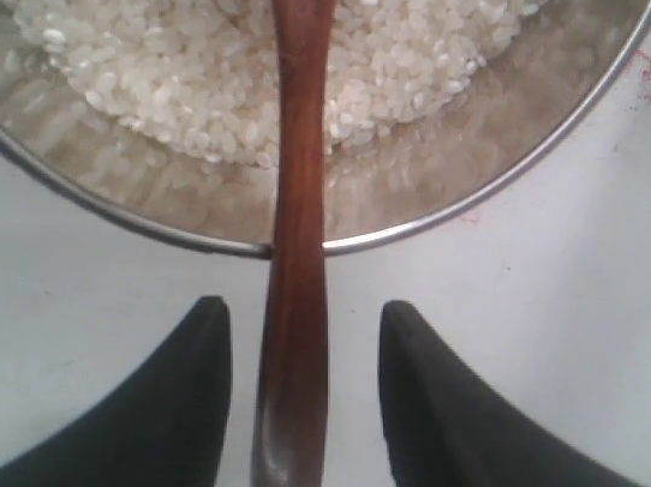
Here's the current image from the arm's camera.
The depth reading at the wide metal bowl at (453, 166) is 13cm.
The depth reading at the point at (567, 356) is 28cm.
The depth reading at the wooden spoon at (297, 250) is 12cm.
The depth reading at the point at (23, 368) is 19cm.
